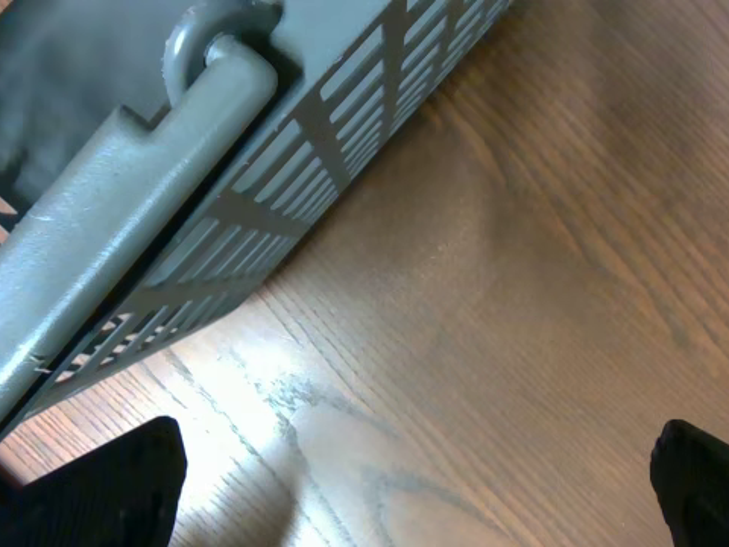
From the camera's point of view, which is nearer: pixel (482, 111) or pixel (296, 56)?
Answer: pixel (296, 56)
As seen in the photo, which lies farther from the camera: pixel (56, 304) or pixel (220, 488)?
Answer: pixel (220, 488)
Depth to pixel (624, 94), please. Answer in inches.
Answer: 13.3
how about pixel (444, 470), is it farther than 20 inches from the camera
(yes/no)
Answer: No
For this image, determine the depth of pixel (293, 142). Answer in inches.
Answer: 6.0
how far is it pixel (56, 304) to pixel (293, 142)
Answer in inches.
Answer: 3.6
